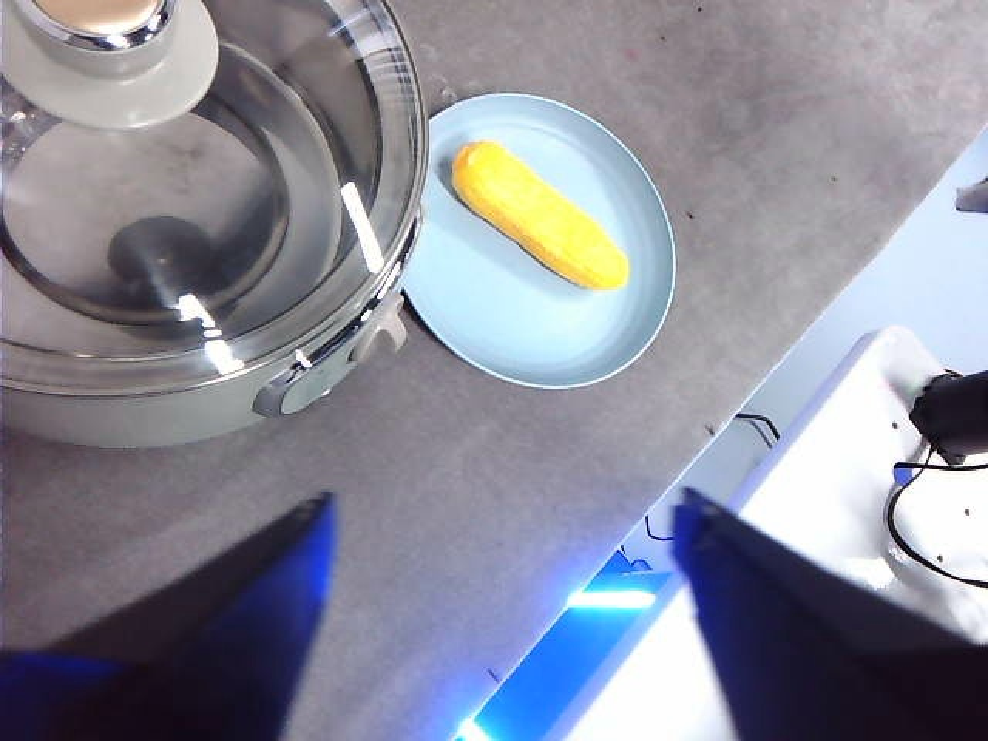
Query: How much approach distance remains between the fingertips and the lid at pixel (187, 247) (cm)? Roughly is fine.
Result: 24 cm
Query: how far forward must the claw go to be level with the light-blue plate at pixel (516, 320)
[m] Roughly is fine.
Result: 0.32 m
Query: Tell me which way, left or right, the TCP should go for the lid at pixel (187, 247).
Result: left
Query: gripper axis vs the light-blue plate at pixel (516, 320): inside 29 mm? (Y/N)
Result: N
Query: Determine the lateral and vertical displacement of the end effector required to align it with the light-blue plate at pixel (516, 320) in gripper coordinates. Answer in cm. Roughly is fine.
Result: 1 cm to the right / 5 cm down
